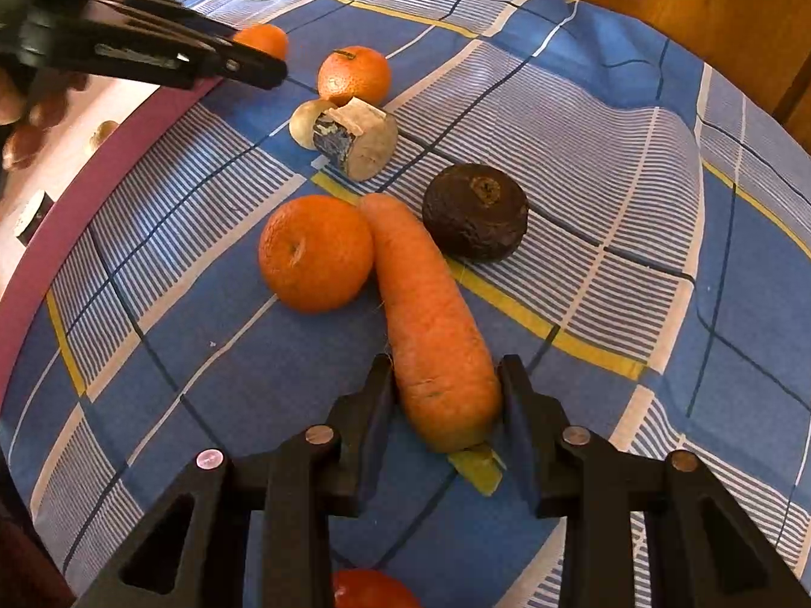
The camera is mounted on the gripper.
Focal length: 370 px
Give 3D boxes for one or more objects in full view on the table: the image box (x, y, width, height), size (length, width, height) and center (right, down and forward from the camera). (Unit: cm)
1. cut vegetable piece: [312, 98, 86, 84]; [3.2, 2.8, 2.6]; [-2.3, -7.0, 15.1] cm

